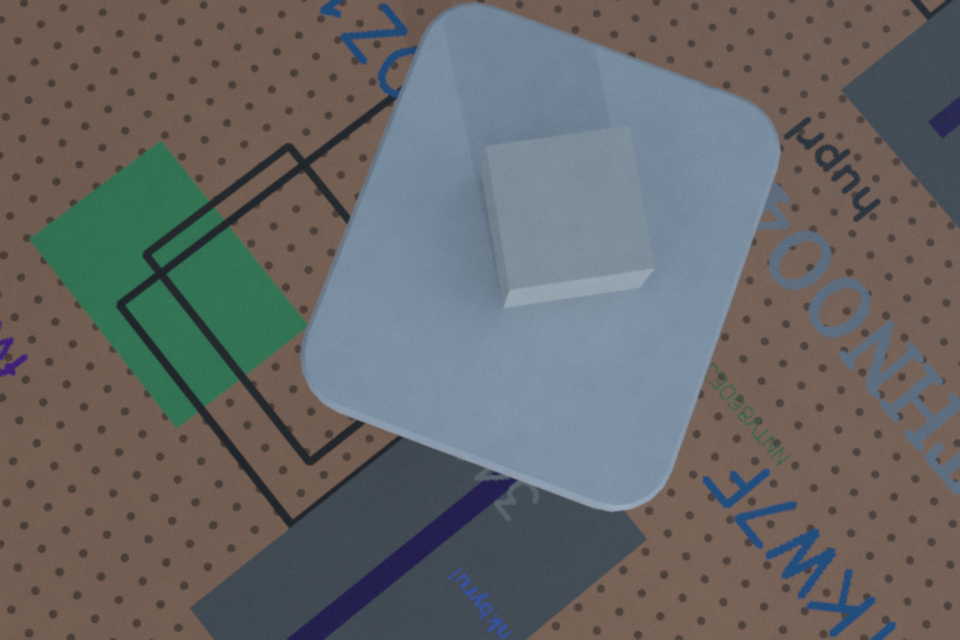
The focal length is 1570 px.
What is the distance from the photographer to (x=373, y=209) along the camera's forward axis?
0.327 metres

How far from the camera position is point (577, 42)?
334mm

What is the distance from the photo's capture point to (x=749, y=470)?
51.7cm

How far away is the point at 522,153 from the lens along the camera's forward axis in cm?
30.8

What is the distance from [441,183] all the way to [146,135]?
226mm

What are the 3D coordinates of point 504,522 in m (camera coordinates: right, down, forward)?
(0.008, 0.066, 0.511)

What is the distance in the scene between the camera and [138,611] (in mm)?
502

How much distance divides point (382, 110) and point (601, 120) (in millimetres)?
209

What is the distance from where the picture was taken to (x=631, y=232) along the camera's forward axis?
30.6 centimetres

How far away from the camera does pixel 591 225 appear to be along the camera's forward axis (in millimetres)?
306

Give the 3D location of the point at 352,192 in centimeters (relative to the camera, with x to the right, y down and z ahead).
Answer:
(-4.3, -4.3, 52.6)

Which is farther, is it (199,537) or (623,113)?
(199,537)

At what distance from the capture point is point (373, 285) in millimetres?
325

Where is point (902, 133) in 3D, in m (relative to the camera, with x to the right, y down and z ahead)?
(0.145, -0.064, 0.537)

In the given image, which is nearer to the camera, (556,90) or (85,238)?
(556,90)

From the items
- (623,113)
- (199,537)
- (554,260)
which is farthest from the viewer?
(199,537)

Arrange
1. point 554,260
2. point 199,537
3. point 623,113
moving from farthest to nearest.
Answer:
point 199,537, point 623,113, point 554,260

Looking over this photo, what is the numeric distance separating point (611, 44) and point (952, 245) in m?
0.134

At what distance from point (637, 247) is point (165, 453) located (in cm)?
25.0

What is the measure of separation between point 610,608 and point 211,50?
229 millimetres

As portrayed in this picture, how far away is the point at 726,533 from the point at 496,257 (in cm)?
22.1

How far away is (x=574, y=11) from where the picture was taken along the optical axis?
53.9 centimetres
